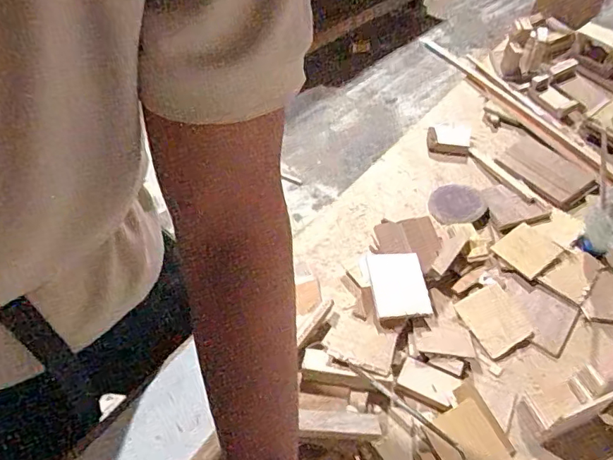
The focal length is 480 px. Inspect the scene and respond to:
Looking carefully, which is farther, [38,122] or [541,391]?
[541,391]

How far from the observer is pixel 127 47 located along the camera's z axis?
8.73 inches

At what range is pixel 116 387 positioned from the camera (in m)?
0.540

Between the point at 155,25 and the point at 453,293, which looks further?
the point at 453,293

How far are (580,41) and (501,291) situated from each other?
0.579 metres

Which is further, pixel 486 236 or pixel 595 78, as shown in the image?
pixel 595 78

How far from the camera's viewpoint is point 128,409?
52.7cm

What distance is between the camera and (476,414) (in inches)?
19.02

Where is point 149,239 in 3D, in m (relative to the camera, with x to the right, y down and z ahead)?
(-0.157, 0.011, 0.511)

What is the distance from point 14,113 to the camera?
23.1 centimetres

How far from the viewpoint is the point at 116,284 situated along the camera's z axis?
46.2 cm

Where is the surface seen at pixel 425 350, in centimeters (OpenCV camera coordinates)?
(13.8, 13.9, 53.5)

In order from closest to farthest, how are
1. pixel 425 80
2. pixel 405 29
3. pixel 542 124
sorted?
pixel 542 124, pixel 425 80, pixel 405 29

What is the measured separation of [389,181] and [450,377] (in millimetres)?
321

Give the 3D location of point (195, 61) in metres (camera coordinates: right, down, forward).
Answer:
(-0.049, -0.076, 0.232)

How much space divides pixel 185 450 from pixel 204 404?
0.048m

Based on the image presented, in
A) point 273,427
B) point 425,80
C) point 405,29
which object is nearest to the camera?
point 273,427

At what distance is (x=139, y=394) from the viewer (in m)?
0.537

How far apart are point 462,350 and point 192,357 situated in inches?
12.25

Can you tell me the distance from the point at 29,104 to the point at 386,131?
1960mm

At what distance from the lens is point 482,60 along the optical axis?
36.13 inches

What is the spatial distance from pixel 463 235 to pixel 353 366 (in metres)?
0.253

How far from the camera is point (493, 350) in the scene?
543mm
